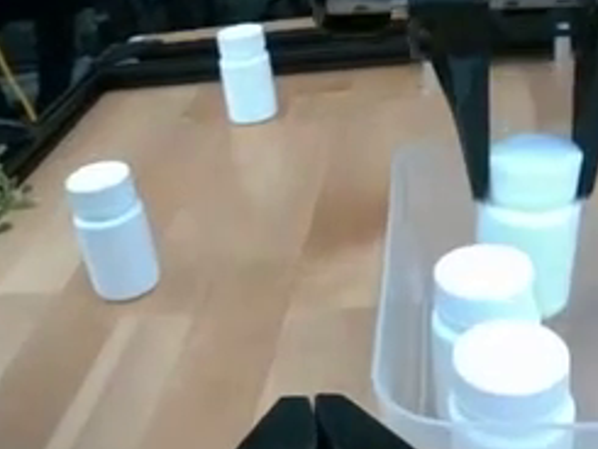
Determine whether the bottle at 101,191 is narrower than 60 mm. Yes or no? yes
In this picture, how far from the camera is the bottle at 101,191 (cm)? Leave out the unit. 43
